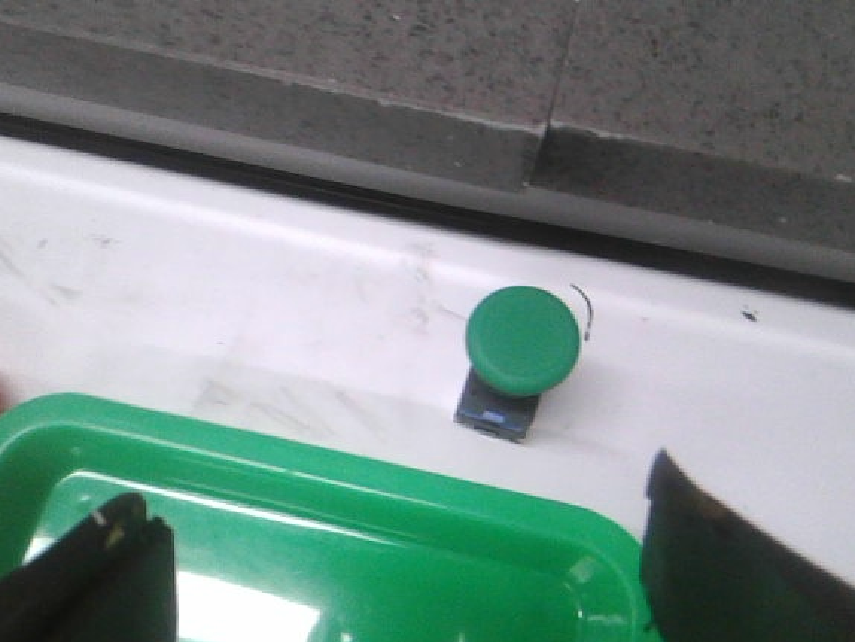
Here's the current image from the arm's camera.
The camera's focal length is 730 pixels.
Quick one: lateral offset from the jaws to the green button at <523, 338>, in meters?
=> right: 0.041 m
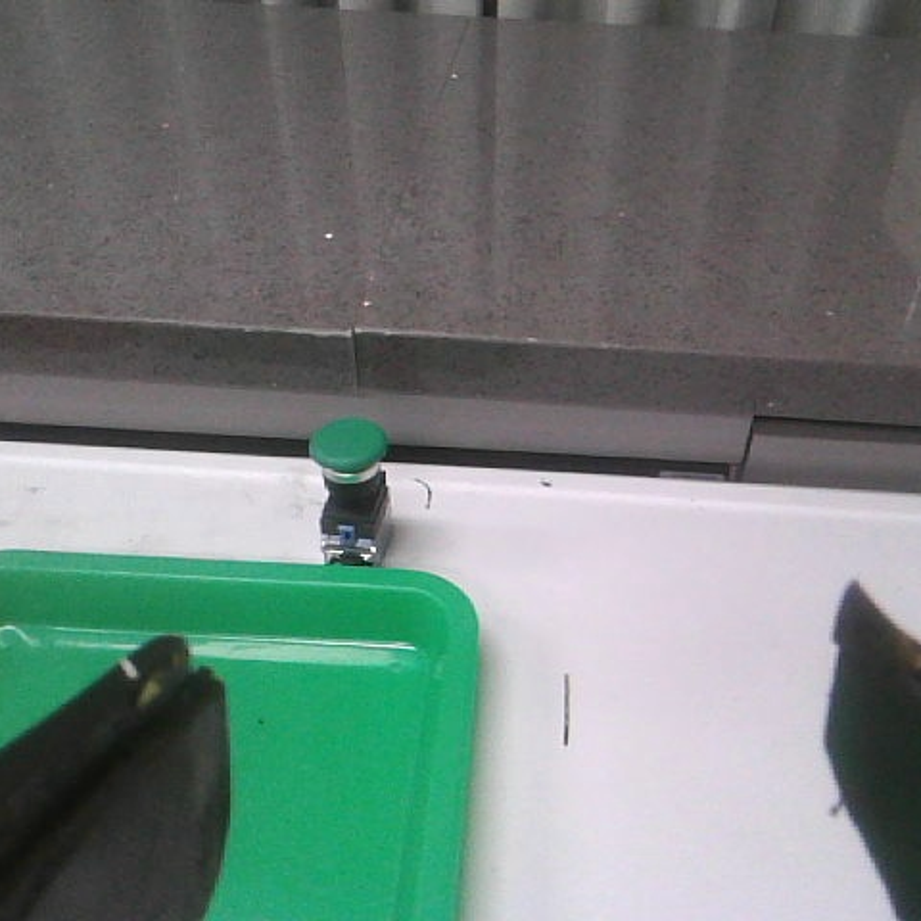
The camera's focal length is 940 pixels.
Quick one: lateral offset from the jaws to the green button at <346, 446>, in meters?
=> left: 0.081 m
